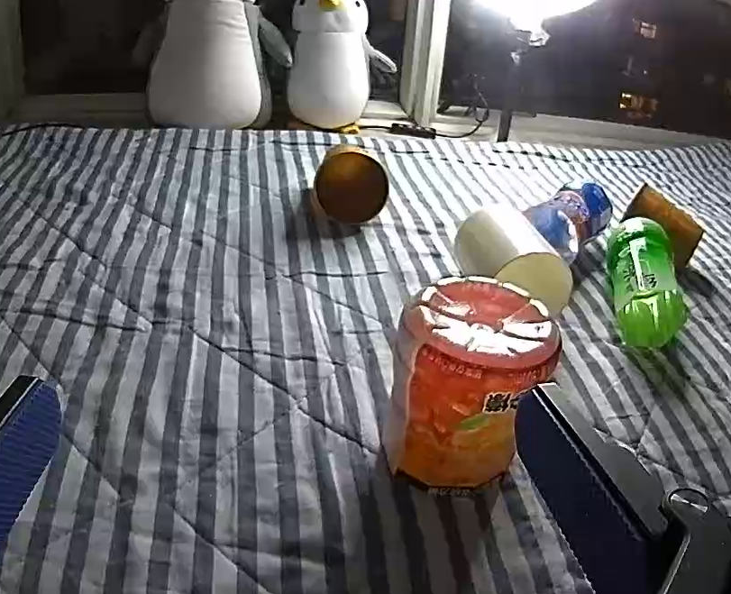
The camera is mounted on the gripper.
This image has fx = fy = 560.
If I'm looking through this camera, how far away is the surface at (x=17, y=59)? Roughly 72.9cm from the viewpoint.
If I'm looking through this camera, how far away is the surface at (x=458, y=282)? Roughly 30.6cm from the viewpoint.
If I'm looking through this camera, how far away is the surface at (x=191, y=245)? Roughly 48.6cm from the viewpoint.
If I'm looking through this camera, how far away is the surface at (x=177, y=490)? Roughly 28.2cm from the viewpoint.
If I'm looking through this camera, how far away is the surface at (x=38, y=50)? Roughly 74.5cm from the viewpoint.
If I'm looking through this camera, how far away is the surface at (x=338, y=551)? Roughly 27.0cm from the viewpoint.
